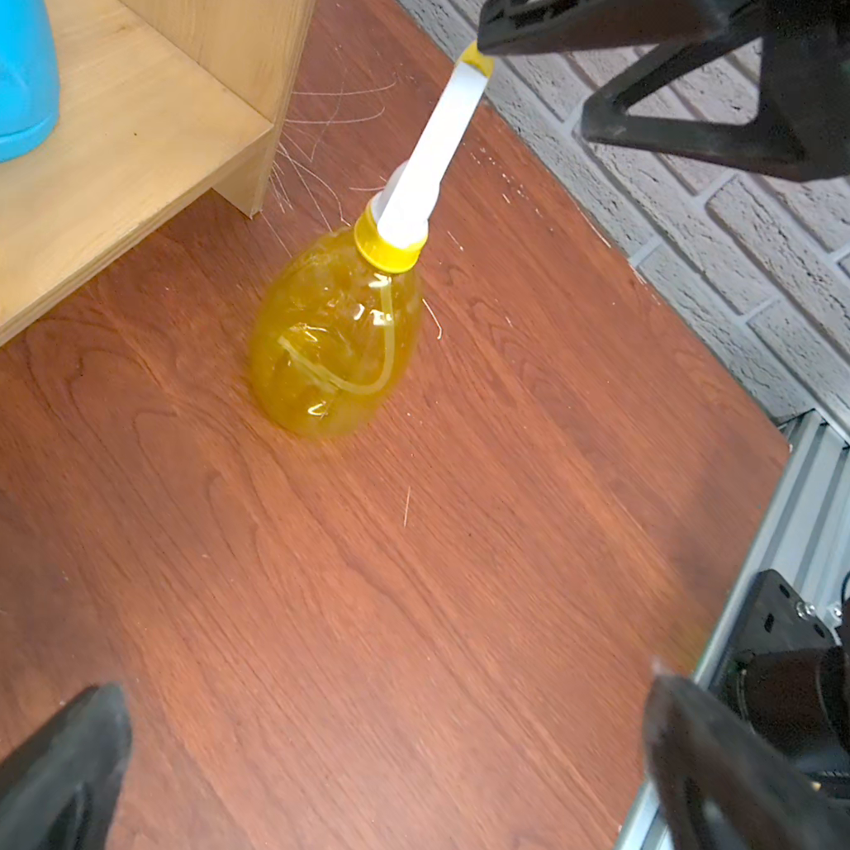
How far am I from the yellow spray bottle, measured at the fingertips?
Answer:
20.5 centimetres
